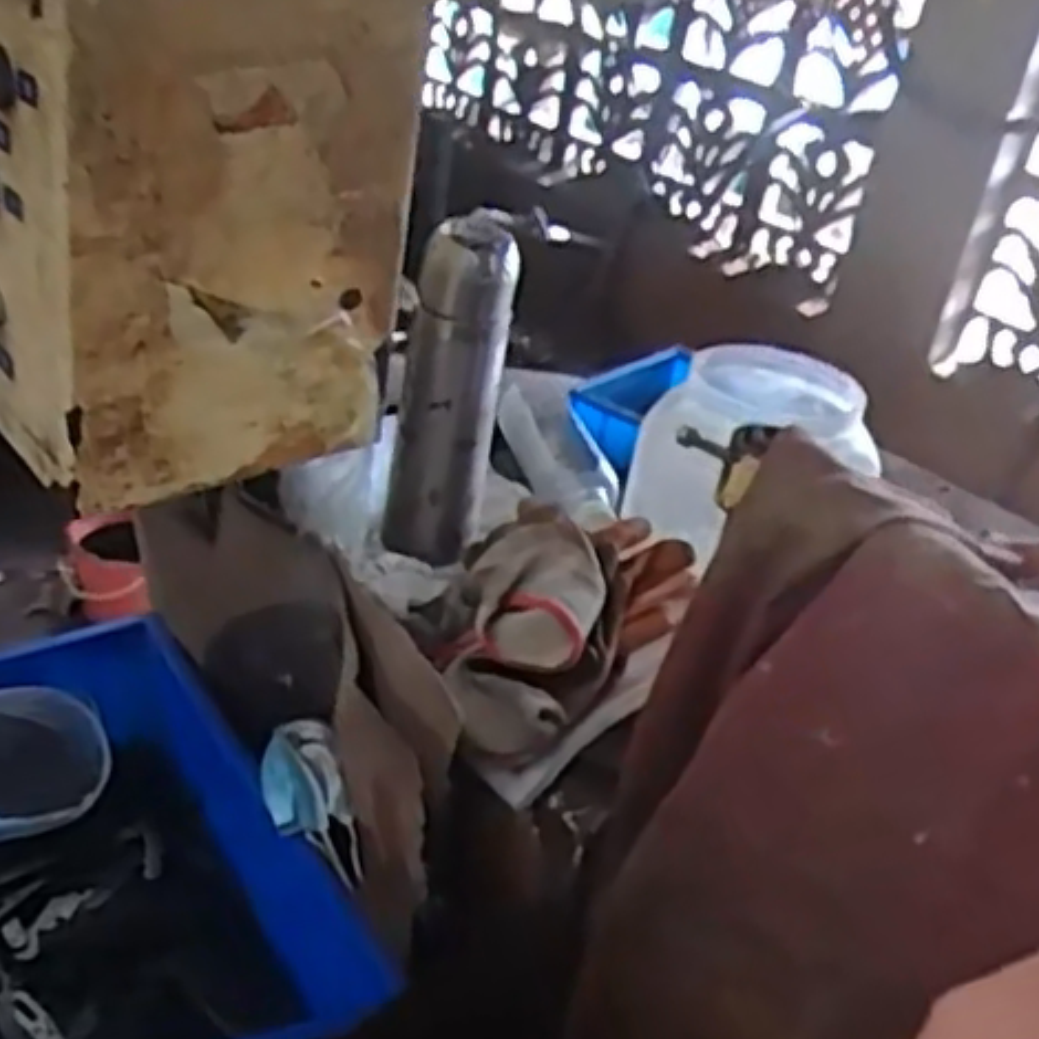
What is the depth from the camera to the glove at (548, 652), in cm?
78.6
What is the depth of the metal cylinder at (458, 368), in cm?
84.8
